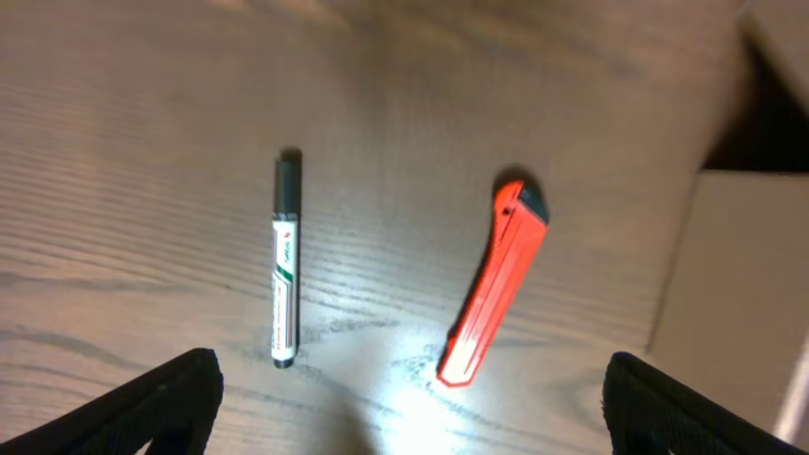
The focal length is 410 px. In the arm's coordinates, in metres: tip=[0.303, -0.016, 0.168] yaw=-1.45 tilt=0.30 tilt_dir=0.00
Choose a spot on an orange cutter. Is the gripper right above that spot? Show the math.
Orange cutter: pixel (521, 212)
Spot straight below the gripper: (395, 236)
Error right in the picture ≈ 0.077 m
Error up in the picture ≈ 0.019 m
Picture right, in the arm's axes = (cos(yaw), sin(yaw)) = (cos(-1.45), sin(-1.45)) = (0.121, -0.993)
Picture up, in the arm's axes = (-sin(yaw), cos(yaw)) = (0.993, 0.121)
Move = error right · picture right + error up · picture up = 0.077 · (0.121, -0.993) + 0.019 · (0.993, 0.121) = (0.028, -0.074) m
Target = tip + move = (0.303, -0.016) + (0.028, -0.074) = (0.331, -0.090) m
Length of the move = √(0.028² + (-0.074)²) = 0.079 m
Lined up (within 0.02 m)? 0.079 ≥ 0.02, so no
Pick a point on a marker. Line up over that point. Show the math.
Marker: pixel (287, 164)
Spot straight below the gripper: (395, 236)
Error right in the picture ≈ -0.066 m
Error up in the picture ≈ 0.046 m
Picture right, in the arm's axes = (cos(yaw), sin(yaw)) = (cos(-1.45), sin(-1.45)) = (0.121, -0.993)
Picture up, in the arm's axes = (-sin(yaw), cos(yaw)) = (0.993, 0.121)
Move = error right · picture right + error up · picture up = -0.066 · (0.121, -0.993) + 0.046 · (0.993, 0.121) = (0.038, 0.071) m
Target = tip + move = (0.303, -0.016) + (0.038, 0.071) = (0.341, 0.055) m
Length of the move = √(0.038² + 0.071²) = 0.081 m
Lined up to begin with (within 0.02 m)? 0.081 ≥ 0.02, so no
